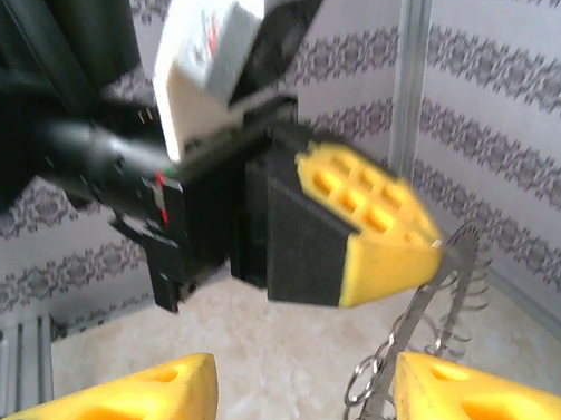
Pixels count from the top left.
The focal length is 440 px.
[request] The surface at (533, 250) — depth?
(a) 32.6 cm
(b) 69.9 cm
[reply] (b) 69.9 cm
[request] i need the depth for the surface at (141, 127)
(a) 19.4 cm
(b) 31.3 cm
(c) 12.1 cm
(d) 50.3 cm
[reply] (a) 19.4 cm
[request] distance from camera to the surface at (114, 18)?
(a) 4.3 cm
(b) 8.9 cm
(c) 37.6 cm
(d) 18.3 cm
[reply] (d) 18.3 cm
